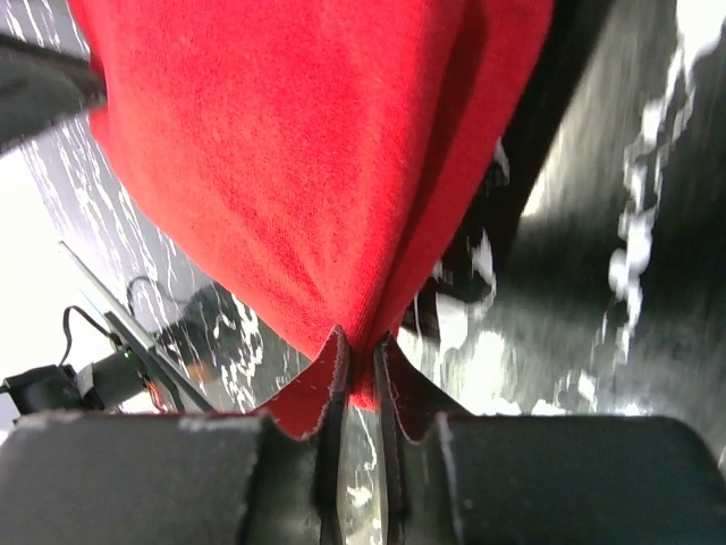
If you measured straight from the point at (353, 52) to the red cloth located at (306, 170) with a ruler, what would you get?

4.3 centimeters

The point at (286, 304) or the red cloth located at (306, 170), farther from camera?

The point at (286, 304)

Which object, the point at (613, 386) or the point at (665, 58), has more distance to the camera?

The point at (613, 386)

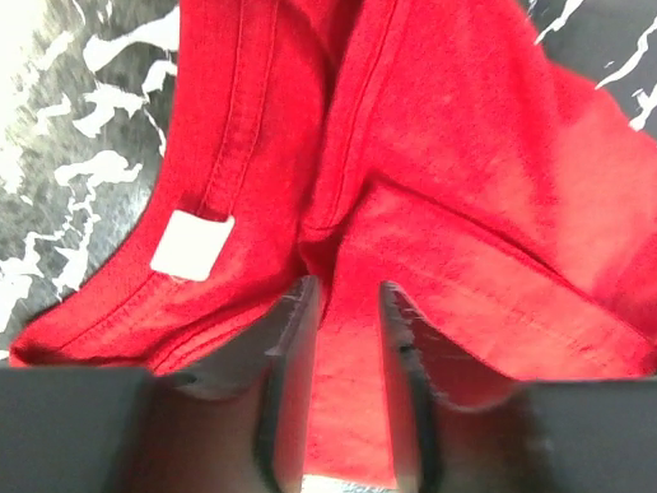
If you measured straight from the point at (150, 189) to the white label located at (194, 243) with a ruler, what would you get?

2.3 centimeters

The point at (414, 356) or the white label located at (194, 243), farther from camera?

The white label located at (194, 243)

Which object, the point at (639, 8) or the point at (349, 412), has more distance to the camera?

The point at (349, 412)

